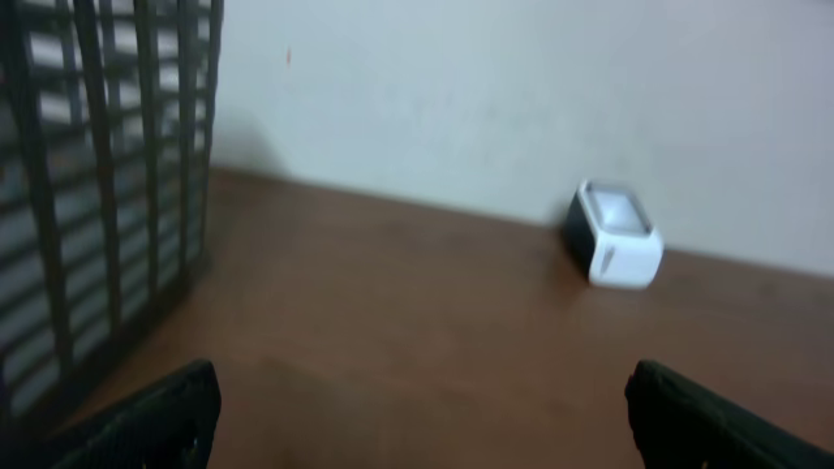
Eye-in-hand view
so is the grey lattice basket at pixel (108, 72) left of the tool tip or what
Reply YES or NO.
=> YES
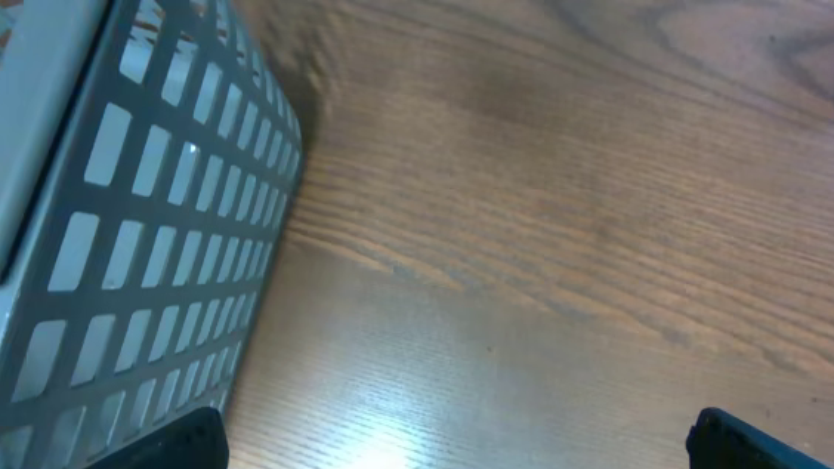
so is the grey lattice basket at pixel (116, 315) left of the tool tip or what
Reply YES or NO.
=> YES
